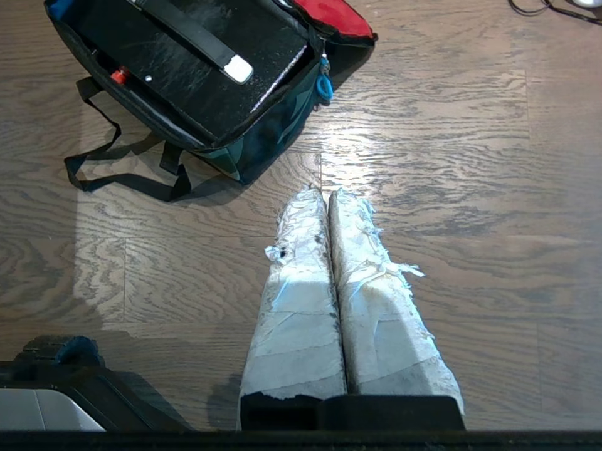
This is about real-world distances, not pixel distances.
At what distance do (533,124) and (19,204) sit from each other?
80.6cm

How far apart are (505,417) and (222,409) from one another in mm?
410

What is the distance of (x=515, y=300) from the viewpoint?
1.968 feet

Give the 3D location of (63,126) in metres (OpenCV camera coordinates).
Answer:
(-0.376, -0.156, 0.631)

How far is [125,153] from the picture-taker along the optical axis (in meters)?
0.63

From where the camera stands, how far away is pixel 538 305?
59.9 centimetres

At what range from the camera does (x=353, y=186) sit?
616 mm

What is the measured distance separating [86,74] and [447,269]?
0.64 m

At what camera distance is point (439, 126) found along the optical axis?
0.62m

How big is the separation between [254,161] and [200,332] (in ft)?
0.88

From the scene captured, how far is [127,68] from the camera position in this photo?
1.611 ft

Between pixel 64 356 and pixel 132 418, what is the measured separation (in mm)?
178

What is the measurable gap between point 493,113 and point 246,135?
0.39 m

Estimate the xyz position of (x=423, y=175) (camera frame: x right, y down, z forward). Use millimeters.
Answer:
(185, -76, 619)

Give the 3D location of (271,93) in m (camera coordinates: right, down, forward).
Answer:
(-0.036, -0.160, 0.491)

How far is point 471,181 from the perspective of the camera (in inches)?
24.28

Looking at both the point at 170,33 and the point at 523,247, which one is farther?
the point at 523,247

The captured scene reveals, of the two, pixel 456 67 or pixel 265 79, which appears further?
pixel 456 67

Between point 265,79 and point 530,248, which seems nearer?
point 265,79

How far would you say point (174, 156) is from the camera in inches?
23.78

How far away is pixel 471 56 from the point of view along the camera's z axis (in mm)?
635
